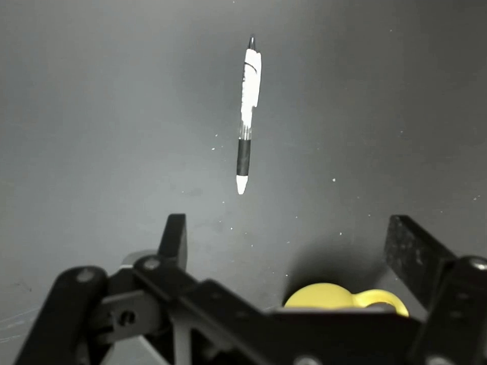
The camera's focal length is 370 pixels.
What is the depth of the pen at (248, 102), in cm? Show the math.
True size ≈ 14.1 cm
Endpoints: (242, 193), (254, 38)
Size in pixels = √((254 − 242)² + (193 − 38)²) = 155 px
Depth = focal length × true size ÷ size in pixels = 370 × 14.1 ÷ 155 = 33.7 cm
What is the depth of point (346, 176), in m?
0.36
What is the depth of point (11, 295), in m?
0.40
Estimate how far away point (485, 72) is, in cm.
32.5
